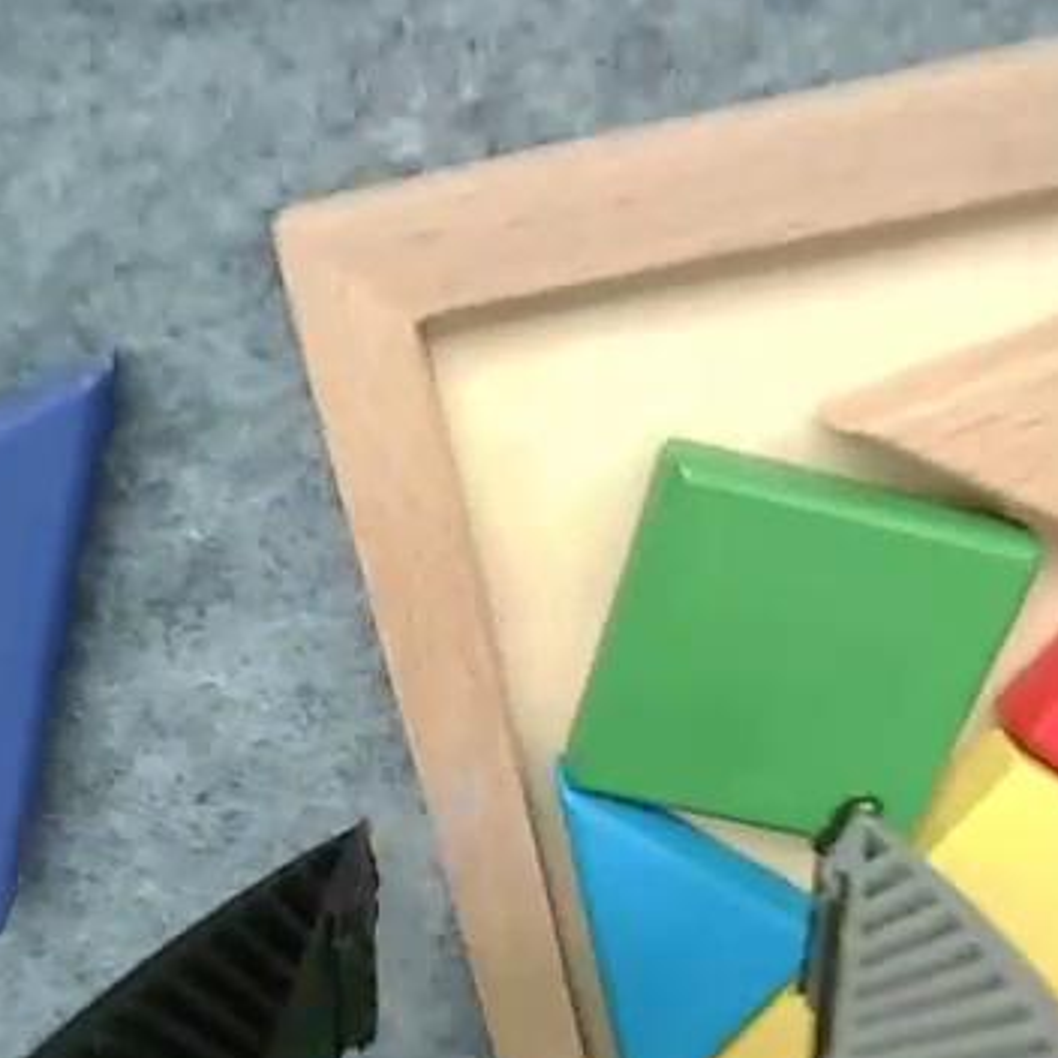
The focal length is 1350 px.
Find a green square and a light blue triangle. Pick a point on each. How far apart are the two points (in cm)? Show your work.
Green square: pixel (807, 623), depth ≈ 12.5 cm
Light blue triangle: pixel (701, 927), depth ≈ 14.2 cm
Offset in the image plane ≈ 3.2 cm
Depth offset = 14.2 − 12.5 = 1.7 cm
Total distance = √(offset in the image plane² + depth offset²) = √(3.2² + 1.7²) = 3.6 cm
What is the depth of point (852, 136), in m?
0.107
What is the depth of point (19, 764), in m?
0.136
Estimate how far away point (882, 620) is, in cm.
12.5
